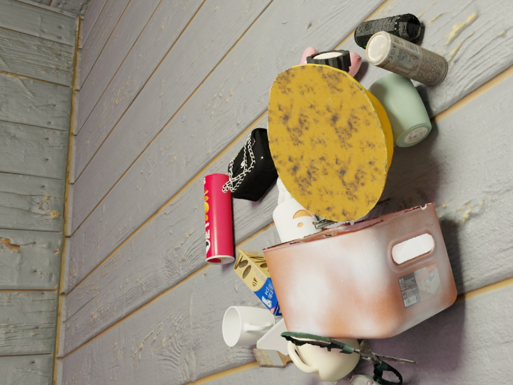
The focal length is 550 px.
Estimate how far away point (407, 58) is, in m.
0.851
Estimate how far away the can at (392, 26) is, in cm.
99.1
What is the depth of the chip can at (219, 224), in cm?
139.2
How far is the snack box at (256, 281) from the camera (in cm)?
118.2
